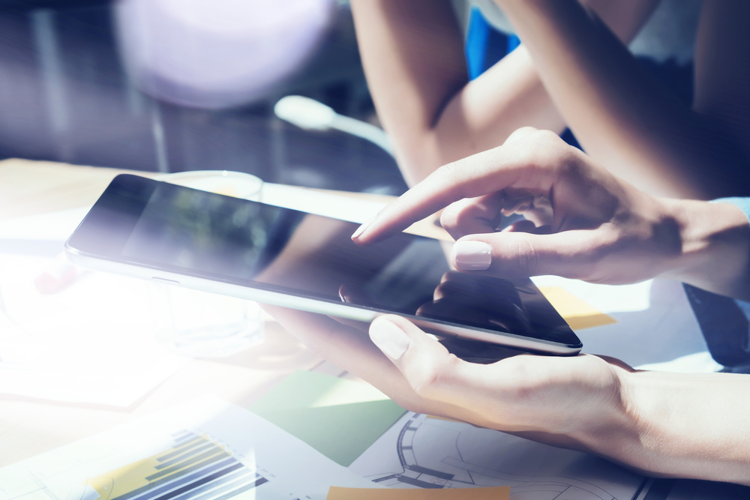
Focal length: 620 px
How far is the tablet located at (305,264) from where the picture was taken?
305 mm
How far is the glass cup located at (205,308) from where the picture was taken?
347 mm
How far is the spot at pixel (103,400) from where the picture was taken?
300 mm
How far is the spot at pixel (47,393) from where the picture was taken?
304 mm
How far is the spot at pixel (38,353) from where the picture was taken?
335 mm
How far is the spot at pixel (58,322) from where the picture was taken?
362 mm
